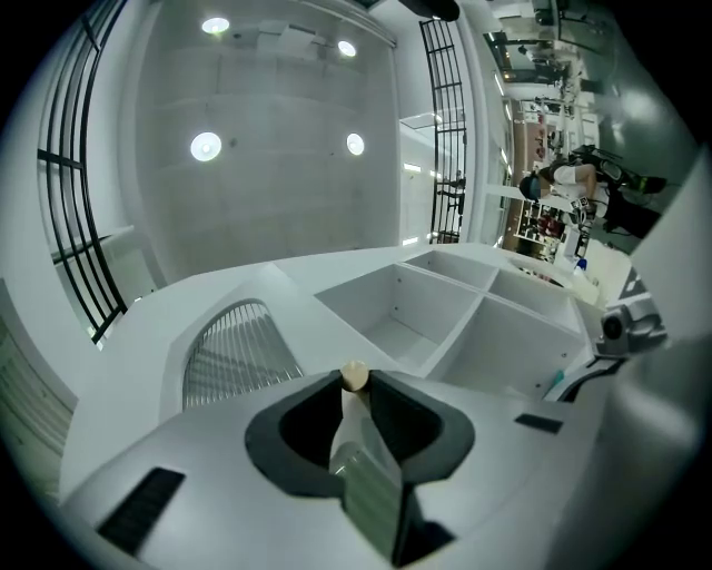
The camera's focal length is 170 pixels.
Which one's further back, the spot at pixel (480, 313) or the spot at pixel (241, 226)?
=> The spot at pixel (241, 226)
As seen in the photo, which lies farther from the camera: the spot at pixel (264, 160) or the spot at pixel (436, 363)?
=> The spot at pixel (264, 160)
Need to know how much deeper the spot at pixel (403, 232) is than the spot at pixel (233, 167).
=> 2.94 meters
